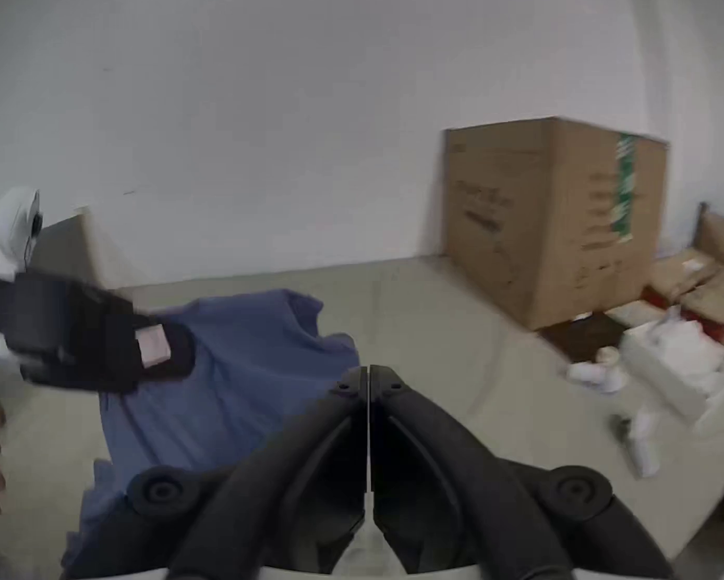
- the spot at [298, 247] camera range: 42 in.
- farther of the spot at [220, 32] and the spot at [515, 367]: The spot at [220, 32].
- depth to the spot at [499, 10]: 28 in.
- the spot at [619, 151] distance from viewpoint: 18 in.
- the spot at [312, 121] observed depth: 35 in.
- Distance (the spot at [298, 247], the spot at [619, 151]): 42 in.
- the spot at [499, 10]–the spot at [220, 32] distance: 43 in.
